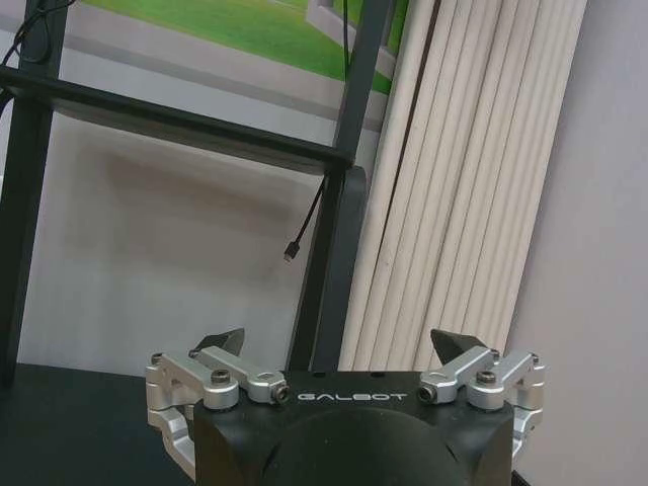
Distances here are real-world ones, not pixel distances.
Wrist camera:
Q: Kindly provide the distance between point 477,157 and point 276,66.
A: About 17.6 inches.
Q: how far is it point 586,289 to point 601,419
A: About 8.9 inches.
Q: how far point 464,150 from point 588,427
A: About 21.6 inches.
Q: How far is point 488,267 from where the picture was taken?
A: About 32.6 inches.
